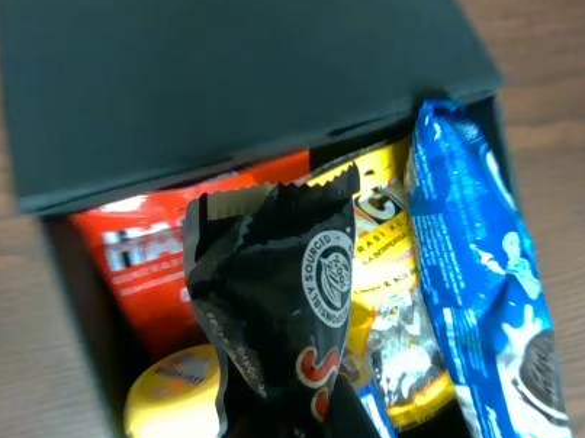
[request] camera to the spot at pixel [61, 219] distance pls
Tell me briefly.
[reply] It's roughly 0.196 m from the lens.
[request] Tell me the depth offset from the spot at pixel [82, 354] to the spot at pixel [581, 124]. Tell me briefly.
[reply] Roughly 0.121 m farther from the camera.
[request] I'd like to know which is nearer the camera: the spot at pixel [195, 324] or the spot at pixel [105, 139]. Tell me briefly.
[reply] The spot at pixel [105, 139] is the nearer one.
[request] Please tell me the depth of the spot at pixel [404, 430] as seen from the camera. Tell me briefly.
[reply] Looks like 0.237 m.
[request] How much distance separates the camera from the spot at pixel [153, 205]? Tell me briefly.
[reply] Estimated at 0.217 m.
